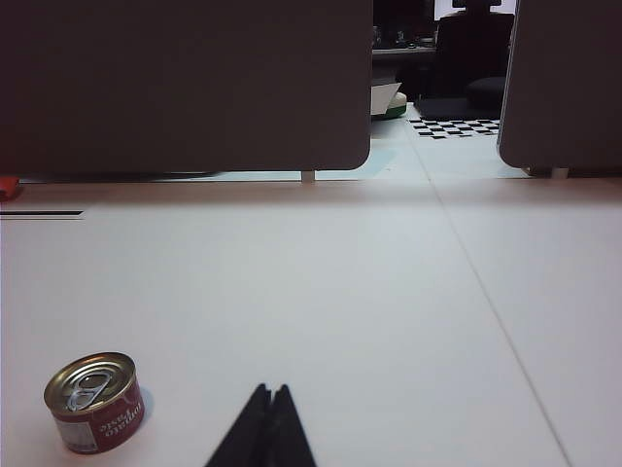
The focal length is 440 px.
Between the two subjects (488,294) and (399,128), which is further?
(399,128)

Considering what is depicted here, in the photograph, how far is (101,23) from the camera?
628 millimetres

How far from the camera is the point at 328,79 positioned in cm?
64.5

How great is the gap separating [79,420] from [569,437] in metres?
0.30

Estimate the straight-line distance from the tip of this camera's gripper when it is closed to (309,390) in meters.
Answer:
0.24

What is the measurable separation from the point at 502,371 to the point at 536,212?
0.33 metres

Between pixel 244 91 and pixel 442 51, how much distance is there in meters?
2.45

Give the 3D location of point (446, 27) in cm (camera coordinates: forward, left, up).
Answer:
(266.9, -78.1, 122.7)

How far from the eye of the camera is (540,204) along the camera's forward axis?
0.62 metres

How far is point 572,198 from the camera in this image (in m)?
0.63

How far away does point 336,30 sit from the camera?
2.014 feet

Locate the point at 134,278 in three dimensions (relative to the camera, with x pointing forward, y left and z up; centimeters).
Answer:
(46.9, 19.2, -4.9)

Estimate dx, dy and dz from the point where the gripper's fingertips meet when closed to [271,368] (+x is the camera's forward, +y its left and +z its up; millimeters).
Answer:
(246, 26, -68)

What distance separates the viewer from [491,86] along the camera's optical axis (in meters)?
1.13

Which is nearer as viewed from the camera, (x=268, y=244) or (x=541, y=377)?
(x=541, y=377)

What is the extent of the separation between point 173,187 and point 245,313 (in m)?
0.39

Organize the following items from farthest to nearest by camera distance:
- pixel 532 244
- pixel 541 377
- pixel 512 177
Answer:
pixel 512 177
pixel 532 244
pixel 541 377

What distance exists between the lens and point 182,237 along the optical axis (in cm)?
55.4

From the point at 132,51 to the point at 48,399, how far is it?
530mm

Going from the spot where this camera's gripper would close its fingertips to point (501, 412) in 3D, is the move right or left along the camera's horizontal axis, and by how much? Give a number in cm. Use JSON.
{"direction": "right", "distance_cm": 13.3}

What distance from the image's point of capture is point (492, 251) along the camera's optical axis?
1.635 feet

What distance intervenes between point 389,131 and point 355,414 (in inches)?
32.23

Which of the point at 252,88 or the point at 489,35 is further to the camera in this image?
the point at 489,35

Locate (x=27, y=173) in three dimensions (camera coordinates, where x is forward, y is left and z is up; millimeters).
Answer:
(753, 490, 99)

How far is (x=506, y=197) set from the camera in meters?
0.65

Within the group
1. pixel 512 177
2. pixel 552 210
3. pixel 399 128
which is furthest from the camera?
pixel 399 128

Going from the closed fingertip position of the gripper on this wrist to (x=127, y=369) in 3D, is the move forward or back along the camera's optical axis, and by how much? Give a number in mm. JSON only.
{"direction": "forward", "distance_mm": 198}
